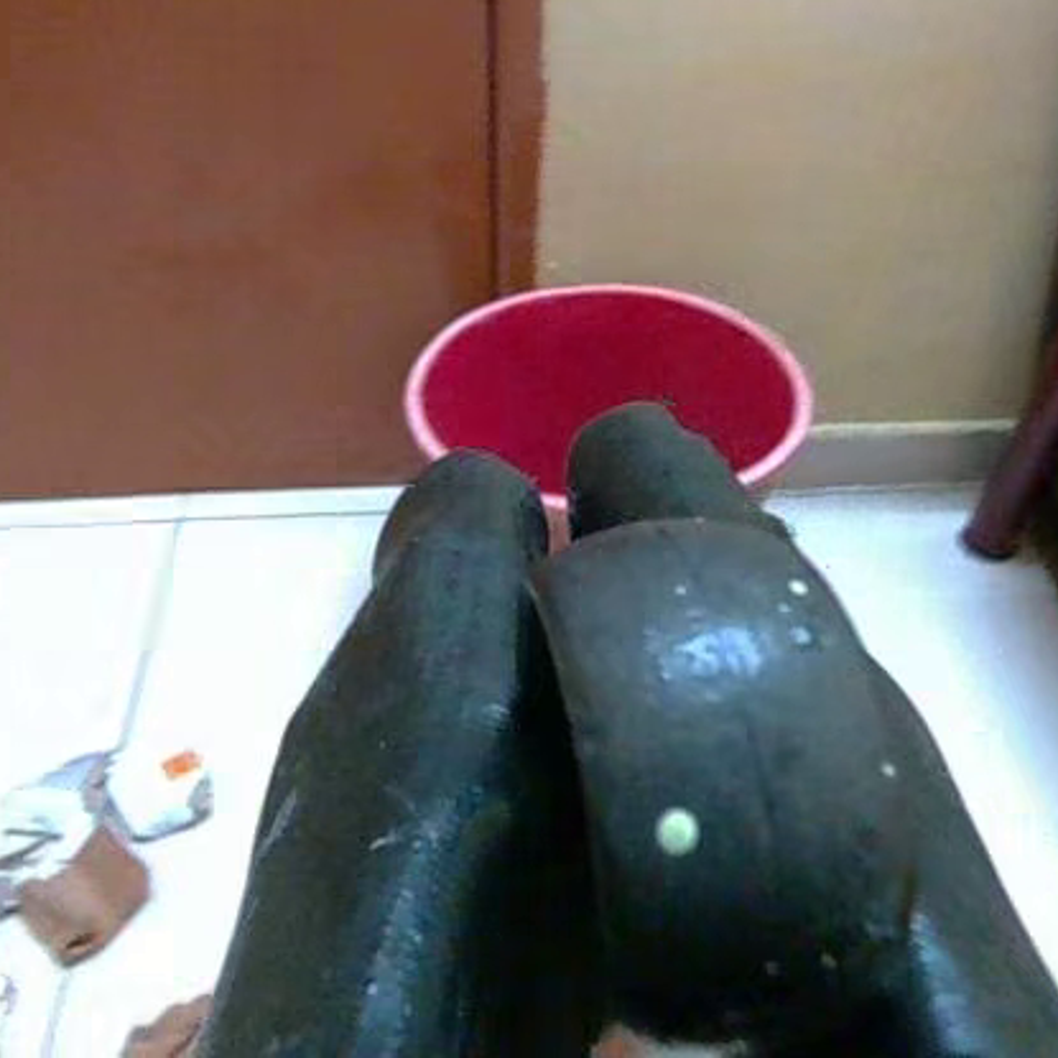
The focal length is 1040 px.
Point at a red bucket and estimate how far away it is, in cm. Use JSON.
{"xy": [526, 368], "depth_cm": 86.9}
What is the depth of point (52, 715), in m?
0.86
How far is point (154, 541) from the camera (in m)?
1.00
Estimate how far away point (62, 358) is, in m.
0.93
